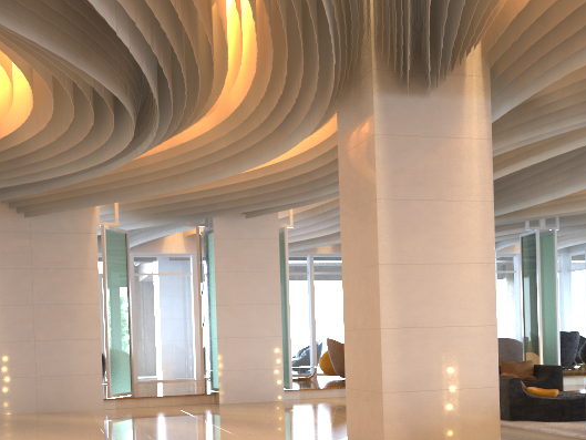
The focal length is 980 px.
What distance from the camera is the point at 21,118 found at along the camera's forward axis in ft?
42.0

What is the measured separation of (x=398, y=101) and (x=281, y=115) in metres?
2.15

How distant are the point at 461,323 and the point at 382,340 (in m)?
0.85

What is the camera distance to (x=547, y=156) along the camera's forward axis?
43.2ft

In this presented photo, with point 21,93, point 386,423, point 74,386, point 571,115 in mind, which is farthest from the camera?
point 74,386

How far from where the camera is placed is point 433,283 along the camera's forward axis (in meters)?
9.62

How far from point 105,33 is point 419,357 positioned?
407cm

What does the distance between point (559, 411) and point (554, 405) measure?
11cm

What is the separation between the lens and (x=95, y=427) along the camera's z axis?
46.9 ft

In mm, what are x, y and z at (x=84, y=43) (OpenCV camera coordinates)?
(-1704, -1432, 8697)

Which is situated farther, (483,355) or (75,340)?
(75,340)

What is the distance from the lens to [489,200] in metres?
9.86

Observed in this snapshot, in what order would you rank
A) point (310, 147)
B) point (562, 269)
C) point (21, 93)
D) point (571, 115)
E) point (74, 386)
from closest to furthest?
point (571, 115), point (21, 93), point (310, 147), point (74, 386), point (562, 269)

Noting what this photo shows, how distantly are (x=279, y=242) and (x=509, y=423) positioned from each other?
8.65 m

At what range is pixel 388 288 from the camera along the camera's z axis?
9.49 metres

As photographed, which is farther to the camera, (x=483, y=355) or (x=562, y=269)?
(x=562, y=269)

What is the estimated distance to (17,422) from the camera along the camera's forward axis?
15792 mm

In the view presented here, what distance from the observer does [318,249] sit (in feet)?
87.9

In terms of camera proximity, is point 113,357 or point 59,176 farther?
point 113,357

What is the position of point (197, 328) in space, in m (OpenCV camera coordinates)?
(-2.49, 2.85, 26.07)

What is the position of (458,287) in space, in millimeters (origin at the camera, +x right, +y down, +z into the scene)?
(1634, 659, 9669)

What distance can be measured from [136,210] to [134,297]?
21.6ft

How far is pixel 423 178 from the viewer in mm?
9719
